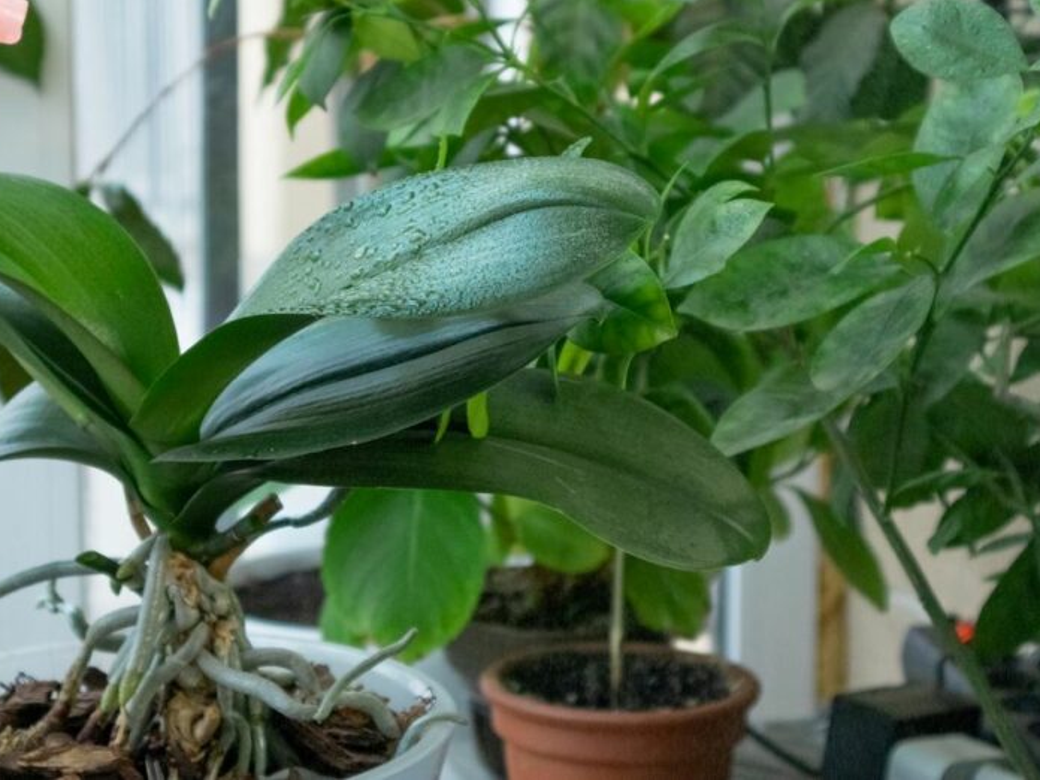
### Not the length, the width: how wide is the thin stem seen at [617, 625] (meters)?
Approx. 0.005 m.

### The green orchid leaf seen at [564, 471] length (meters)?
Approx. 0.167 m.

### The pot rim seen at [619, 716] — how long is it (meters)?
Approx. 0.105 m.

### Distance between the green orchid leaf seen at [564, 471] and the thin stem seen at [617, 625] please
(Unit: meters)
Approx. 0.243 m.

